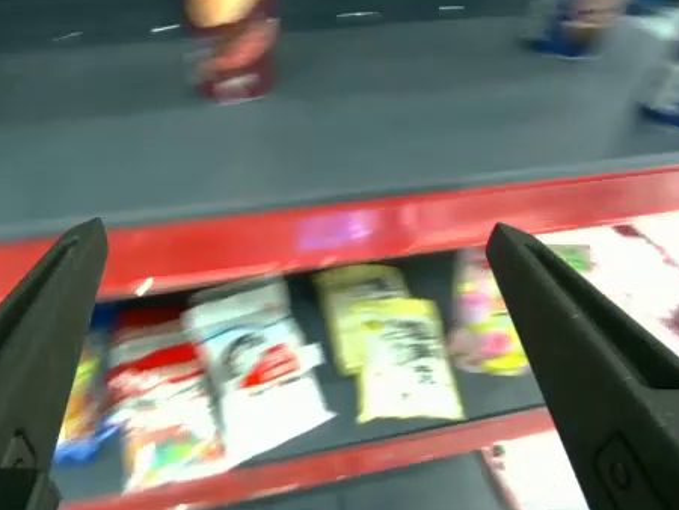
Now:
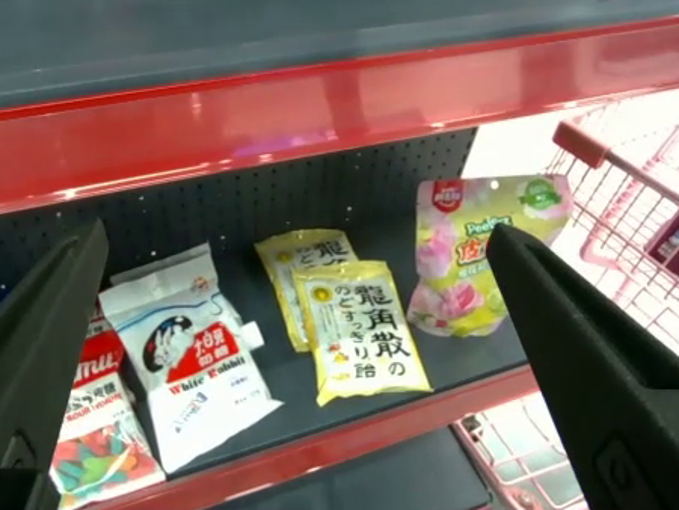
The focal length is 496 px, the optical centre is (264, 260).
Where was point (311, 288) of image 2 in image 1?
[362, 320]
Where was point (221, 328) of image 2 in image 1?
[286, 347]
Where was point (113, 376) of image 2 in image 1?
[201, 378]
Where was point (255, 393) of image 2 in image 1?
[314, 403]
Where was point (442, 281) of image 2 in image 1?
[481, 326]
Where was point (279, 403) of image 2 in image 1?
[334, 414]
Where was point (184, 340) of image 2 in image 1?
[255, 354]
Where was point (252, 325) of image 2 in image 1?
[315, 346]
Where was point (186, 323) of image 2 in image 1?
[257, 340]
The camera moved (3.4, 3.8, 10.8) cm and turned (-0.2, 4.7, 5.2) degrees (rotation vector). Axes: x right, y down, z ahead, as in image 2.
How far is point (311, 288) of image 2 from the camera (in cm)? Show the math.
Match in image 1: (362, 320)
Lens distortion: small
With the camera's turn undone = (362, 320) rotated by (0.2, -4.7, -5.2) degrees = (325, 310)
Shift in y = 310 - 288 = 22 px
Pixels from centre = 310 - 260 = 50 px
Depth = (focal length * move down - pixels from centre * move ahead) / shift = (496 * 3.8 - 50 * 10.8) / 22 = (1884.8 - 540) / 22 = 1344.8 / 22 = 61.1 cm
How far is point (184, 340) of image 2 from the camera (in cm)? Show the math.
Match in image 1: (255, 354)
Lens distortion: small
With the camera's turn undone = (255, 354) rotated by (0.2, -4.7, -5.2) degrees = (223, 355)
Shift in x = 223 - 184 = 39 px
Pixels from centre = 223 - 264 = -41 px
Depth = (focal length * move right - pixels from centre * move ahead) / shift = (496 * 3.4 - (-41) * 10.8) / 39 = (1686.4 - (-442.8)) / 39 = 2129.2 / 39 = 54.6 cm
